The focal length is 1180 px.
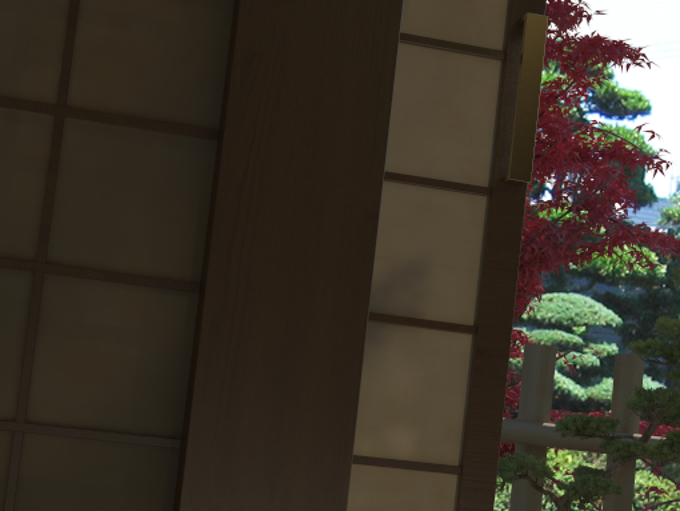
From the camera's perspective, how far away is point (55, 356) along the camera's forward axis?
1.84 metres

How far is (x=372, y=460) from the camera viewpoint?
204cm

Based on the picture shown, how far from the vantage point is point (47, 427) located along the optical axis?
1.82m

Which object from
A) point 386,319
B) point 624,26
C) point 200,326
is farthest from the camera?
point 624,26

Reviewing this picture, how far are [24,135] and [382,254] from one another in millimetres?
638

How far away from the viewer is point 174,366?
6.15ft

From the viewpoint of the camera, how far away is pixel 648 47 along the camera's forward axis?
9.00 meters

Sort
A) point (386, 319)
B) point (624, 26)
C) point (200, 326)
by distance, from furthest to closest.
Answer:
point (624, 26)
point (386, 319)
point (200, 326)

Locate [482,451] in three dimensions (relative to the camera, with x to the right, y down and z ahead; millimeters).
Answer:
(251, 346, 2075)

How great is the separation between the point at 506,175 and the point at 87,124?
2.44ft

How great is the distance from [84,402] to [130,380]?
0.08 metres

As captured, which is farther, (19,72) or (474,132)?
(474,132)

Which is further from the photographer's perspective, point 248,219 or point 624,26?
point 624,26

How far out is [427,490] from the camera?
81.0 inches

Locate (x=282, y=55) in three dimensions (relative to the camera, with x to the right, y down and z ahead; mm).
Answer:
(-91, -311, 1868)

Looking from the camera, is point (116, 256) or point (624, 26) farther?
point (624, 26)

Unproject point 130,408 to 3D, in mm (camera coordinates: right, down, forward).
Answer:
(-332, 242, 1852)

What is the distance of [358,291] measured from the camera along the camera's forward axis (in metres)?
1.86

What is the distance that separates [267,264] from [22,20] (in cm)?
55

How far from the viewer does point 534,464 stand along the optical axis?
4190 mm

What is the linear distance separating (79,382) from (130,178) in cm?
33

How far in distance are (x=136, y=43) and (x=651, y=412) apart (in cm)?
283

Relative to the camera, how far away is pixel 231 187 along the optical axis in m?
1.83
